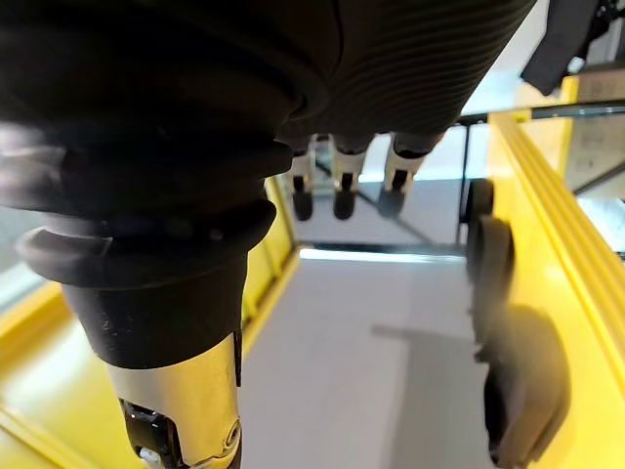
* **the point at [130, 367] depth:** 0.067 metres
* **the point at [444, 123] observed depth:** 0.096 metres
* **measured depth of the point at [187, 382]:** 0.071 metres
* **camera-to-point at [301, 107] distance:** 0.073 metres
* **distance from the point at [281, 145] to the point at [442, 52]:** 0.042 metres
